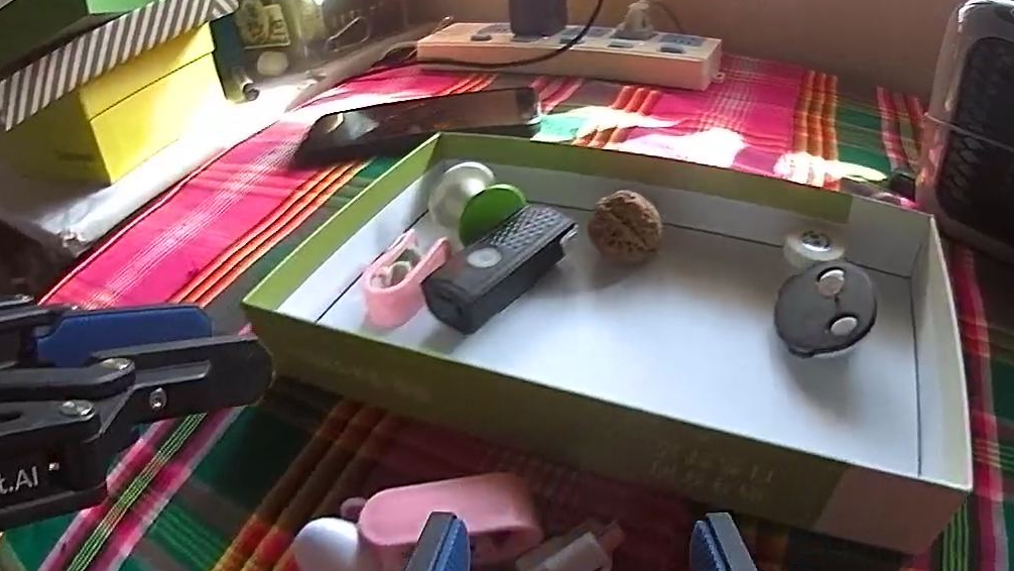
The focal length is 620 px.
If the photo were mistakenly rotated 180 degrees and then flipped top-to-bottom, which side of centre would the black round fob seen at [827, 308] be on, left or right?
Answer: left
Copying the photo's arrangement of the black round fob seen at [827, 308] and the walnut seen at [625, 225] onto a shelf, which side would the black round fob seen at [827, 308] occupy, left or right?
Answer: right
